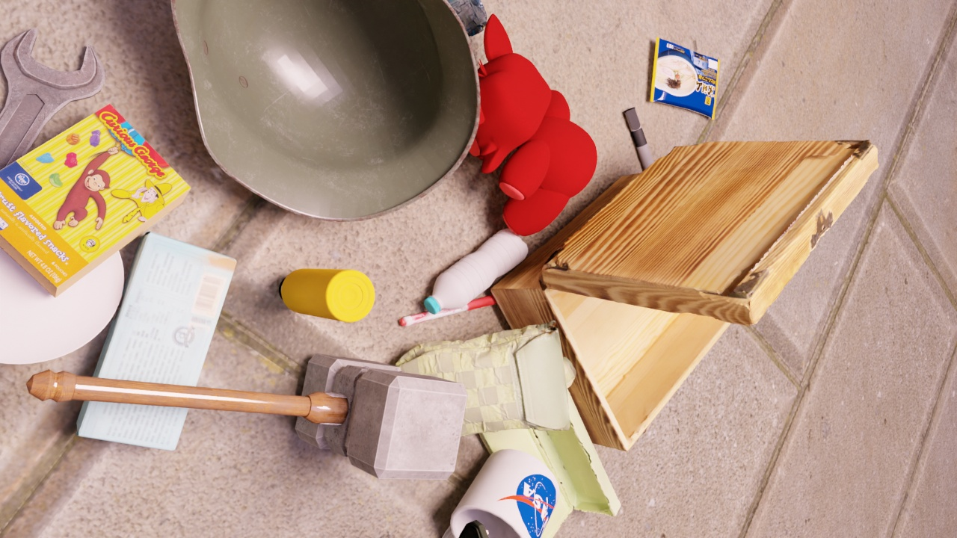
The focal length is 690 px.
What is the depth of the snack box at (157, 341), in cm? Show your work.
Edges: (188, 244), (123, 443)
Physical size ≈ 17.7 cm
Size in pixels = √((188 - 123)² + (443 - 244)²) = 209 px
Distance = focal length · physical size / size in pixels = 690 · 17.7 / 209 = 58.4 cm
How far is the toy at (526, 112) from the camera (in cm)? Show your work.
Edges: (485, 26), (590, 180)
Physical size ≈ 20.2 cm
Size in pixels = √((590 - 485)² + (180 - 26)²) = 186 px
Distance = focal length · physical size / size in pixels = 690 · 20.2 / 186 = 74.9 cm
